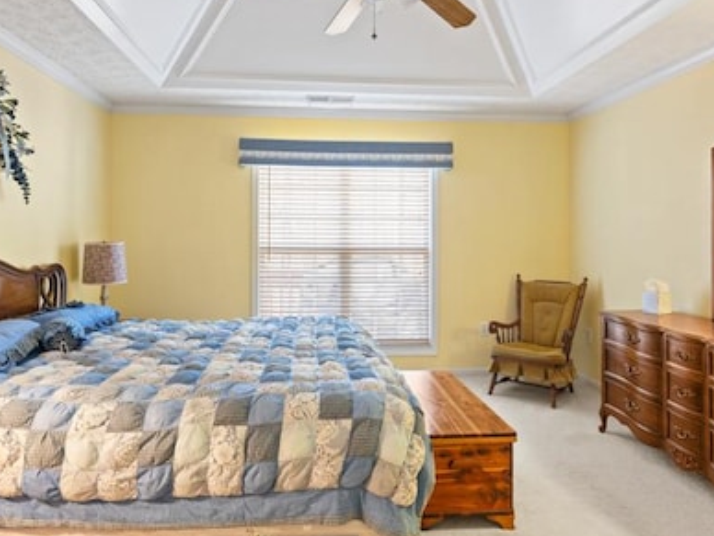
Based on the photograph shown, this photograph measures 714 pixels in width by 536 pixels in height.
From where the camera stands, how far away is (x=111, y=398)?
7.32 feet

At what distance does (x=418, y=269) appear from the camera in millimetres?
5582

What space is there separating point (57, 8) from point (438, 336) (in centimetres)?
413

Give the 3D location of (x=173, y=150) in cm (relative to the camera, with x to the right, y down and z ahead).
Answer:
(-174, -112, 517)

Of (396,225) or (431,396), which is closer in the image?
(431,396)

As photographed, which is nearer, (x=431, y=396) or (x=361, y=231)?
(x=431, y=396)

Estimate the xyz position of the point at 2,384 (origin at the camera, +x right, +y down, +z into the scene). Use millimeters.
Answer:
(-1504, 489, 2336)

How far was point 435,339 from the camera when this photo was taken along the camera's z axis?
5.54 meters

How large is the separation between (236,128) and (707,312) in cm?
413

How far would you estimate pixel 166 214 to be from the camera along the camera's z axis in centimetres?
520

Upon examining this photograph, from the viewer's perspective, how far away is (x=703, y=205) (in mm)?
3777

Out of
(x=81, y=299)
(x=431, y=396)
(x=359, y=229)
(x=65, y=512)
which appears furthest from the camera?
(x=359, y=229)

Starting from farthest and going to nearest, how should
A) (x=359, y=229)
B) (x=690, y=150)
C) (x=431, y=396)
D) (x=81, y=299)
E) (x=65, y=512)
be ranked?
(x=359, y=229), (x=81, y=299), (x=690, y=150), (x=431, y=396), (x=65, y=512)

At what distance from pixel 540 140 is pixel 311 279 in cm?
269

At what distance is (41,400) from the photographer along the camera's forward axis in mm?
2179

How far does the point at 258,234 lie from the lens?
17.5 feet

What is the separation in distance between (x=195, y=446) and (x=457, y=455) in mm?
1242

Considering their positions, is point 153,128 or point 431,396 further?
point 153,128

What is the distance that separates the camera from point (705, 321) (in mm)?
3598

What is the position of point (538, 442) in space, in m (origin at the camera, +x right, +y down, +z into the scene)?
(1.22, 1.18, 3.81)

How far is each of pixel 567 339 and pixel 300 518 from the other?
3280mm

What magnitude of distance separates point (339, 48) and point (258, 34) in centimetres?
67

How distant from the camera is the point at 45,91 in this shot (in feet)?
12.7
